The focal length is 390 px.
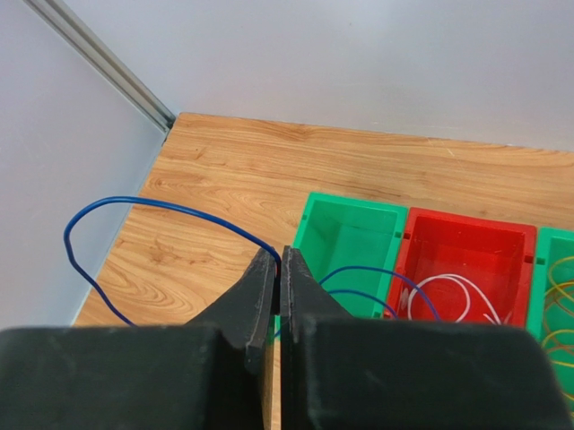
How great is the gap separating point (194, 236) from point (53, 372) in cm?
60.0

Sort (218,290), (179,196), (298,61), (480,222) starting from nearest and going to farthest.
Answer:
(480,222)
(298,61)
(218,290)
(179,196)

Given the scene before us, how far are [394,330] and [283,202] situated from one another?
0.548 m

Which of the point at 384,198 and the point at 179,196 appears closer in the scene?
the point at 384,198

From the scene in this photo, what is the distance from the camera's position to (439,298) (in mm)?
447

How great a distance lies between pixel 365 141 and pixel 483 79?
19.1 centimetres

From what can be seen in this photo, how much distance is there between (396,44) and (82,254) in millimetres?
608

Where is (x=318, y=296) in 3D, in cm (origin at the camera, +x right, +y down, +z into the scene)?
(0.8, 2.0, 9.6)

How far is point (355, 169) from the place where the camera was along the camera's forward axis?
561 mm

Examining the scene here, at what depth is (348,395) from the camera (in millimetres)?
31

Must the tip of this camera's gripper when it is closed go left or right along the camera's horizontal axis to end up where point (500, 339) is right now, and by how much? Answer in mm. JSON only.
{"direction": "right", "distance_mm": 23}

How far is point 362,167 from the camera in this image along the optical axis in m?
0.559

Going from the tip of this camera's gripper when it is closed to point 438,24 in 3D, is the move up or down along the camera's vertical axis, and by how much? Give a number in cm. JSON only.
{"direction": "up", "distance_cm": 19.8}

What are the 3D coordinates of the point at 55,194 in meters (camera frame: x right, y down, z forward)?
(-0.382, -0.033, 0.621)

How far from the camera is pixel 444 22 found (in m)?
0.365

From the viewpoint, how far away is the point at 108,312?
2.027 feet

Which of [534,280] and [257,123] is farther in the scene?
[257,123]

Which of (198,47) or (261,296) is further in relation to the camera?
(198,47)

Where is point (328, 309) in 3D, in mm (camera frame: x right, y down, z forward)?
(9, 21, 88)

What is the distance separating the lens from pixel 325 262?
1.683 ft

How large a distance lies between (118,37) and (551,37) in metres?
0.562

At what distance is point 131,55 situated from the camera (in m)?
0.620

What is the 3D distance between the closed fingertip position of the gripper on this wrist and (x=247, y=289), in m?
0.049

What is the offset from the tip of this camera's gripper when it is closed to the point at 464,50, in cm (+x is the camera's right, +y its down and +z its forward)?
(18.1, -18.1, 23.6)

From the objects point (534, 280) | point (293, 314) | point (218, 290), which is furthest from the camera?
point (218, 290)

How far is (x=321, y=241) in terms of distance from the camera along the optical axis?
0.504 metres

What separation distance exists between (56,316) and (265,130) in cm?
48.5
